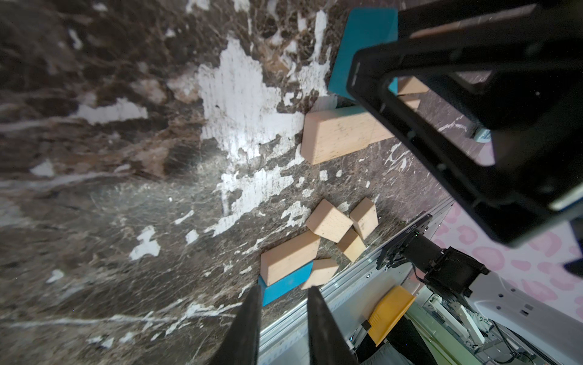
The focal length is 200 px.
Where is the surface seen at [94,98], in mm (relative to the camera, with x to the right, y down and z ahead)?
(-68, -28, 73)

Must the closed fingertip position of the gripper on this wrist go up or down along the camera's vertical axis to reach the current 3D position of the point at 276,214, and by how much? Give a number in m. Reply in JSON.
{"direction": "up", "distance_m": 0.026}

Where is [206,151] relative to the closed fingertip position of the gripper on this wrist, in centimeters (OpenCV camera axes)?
(-4.1, -6.6, 1.2)

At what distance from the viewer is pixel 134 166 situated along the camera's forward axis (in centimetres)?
9.1

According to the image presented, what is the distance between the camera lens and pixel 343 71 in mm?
120

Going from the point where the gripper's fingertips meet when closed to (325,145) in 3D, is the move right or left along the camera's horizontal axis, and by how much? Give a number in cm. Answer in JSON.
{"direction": "right", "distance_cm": 2.7}

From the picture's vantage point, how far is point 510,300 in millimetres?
318

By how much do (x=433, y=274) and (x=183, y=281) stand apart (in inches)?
18.50

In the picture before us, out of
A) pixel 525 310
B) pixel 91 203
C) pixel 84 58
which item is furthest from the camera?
pixel 525 310

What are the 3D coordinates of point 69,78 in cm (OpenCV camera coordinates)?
(-7.2, -3.2, 6.8)

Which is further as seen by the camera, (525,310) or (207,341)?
(525,310)

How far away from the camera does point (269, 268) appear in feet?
0.567

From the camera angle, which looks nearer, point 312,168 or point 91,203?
point 91,203

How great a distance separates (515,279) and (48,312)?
950 millimetres

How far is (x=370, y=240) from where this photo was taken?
0.342 m

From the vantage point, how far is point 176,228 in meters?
0.119

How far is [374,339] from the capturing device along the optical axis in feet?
2.478

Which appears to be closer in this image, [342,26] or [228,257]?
[342,26]

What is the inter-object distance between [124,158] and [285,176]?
93mm

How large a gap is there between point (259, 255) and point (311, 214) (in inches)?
2.32

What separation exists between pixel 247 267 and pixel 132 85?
14.8 centimetres

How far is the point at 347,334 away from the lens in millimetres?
699

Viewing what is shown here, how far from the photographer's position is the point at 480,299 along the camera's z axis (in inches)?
13.42

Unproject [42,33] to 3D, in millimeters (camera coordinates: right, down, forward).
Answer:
(-72, -41, 60)

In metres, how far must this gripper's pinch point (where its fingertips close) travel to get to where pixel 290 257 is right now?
0.089

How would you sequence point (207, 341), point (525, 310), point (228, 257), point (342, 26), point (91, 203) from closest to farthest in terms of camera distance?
point (91, 203)
point (342, 26)
point (228, 257)
point (207, 341)
point (525, 310)

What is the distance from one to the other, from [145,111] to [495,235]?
0.135 m
